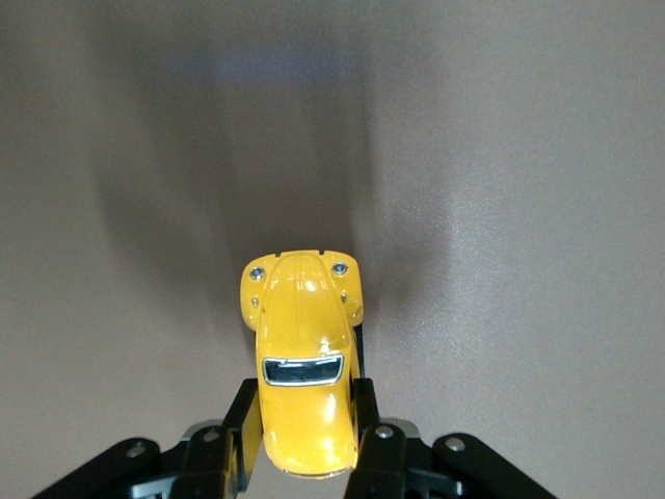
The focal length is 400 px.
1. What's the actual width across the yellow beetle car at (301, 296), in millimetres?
Around 38 mm, I'd say.
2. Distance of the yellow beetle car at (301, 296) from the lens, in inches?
The camera is 5.4 in from the yellow beetle car at (301, 296).
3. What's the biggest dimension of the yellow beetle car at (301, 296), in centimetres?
It measures roughly 8.1 cm.
